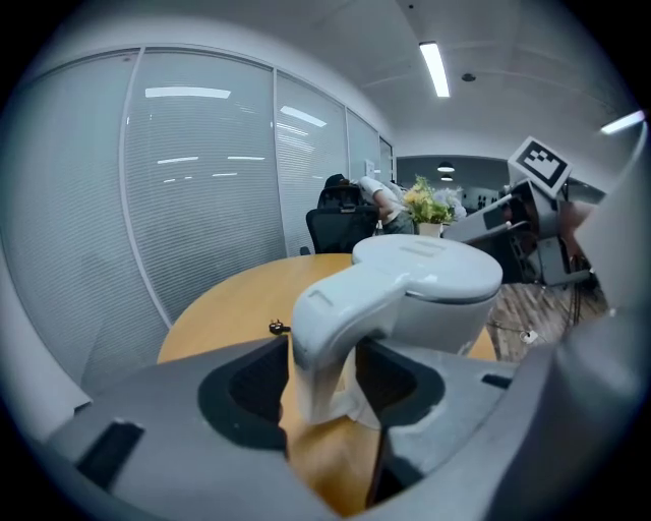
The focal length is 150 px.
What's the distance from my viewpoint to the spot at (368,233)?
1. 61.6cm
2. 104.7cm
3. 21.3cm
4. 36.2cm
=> 2
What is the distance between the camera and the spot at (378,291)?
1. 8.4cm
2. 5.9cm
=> 1
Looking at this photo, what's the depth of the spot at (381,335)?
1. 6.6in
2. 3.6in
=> 2
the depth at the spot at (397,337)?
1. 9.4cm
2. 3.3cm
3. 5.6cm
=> 1
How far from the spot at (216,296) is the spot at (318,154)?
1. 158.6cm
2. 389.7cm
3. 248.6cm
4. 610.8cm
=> 1
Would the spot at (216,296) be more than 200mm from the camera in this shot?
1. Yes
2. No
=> 1
